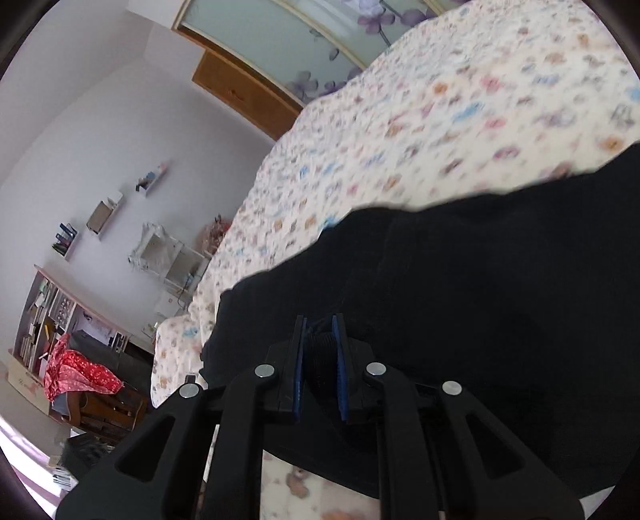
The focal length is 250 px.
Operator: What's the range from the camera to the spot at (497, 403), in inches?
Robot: Roughly 3.4 inches.
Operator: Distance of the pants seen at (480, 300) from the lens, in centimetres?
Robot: Roughly 12.2 centimetres.
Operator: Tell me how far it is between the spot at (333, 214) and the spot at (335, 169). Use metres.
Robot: Roughly 0.135 metres.
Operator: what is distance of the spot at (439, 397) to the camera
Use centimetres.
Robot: Roughly 6.3 centimetres.
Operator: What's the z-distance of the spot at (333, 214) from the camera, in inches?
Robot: Roughly 14.8 inches.
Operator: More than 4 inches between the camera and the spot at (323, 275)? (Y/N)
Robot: Y.
